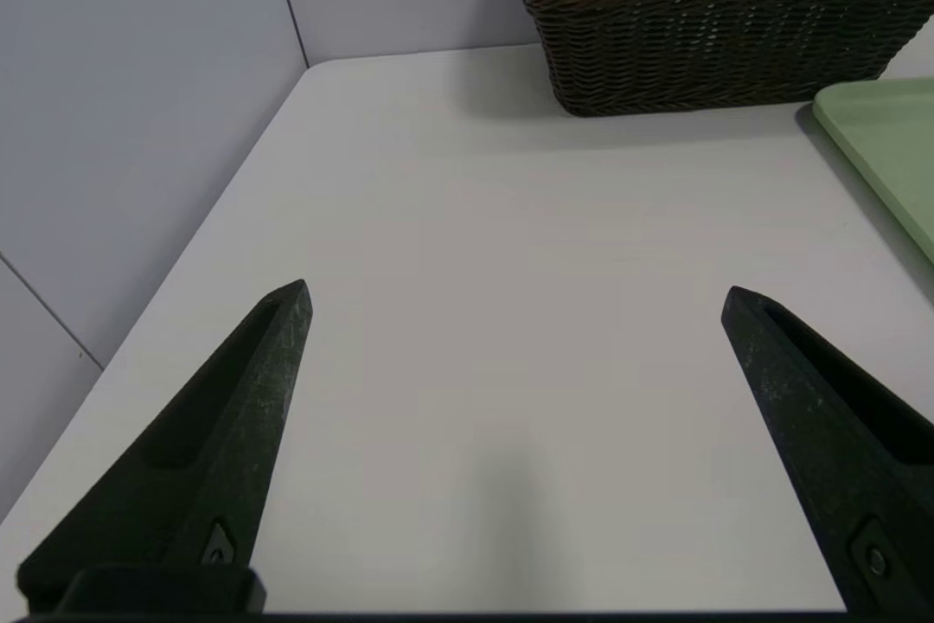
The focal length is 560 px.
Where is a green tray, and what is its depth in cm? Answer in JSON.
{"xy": [928, 132], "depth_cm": 36.1}
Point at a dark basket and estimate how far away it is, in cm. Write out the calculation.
Position in the image: (643, 54)
Endpoints: (546, 57), (892, 57)
Size in pixels = 892 - 546 = 346 px
Real size ~ 23.9 cm
Distance = focal length * real size / size in pixels = 560 * 23.9 / 346 = 38.7 cm
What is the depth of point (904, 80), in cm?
39.3
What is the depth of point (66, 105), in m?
0.283
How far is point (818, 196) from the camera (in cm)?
33.1
